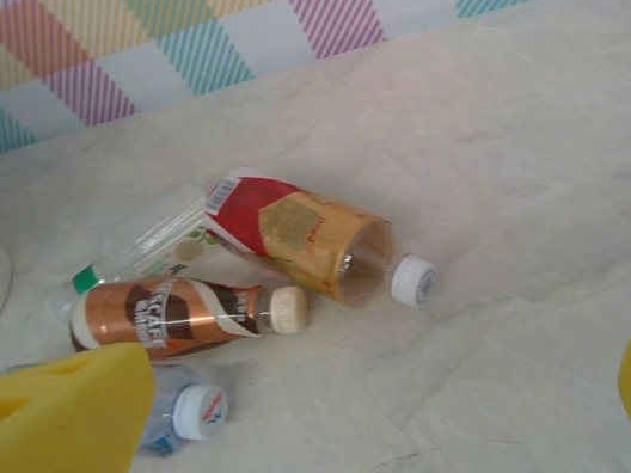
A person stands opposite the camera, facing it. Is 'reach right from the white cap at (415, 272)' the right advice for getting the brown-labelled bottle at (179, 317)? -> yes
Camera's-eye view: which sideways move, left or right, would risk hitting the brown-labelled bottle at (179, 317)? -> left
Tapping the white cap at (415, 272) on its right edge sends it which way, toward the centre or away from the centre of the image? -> toward the centre
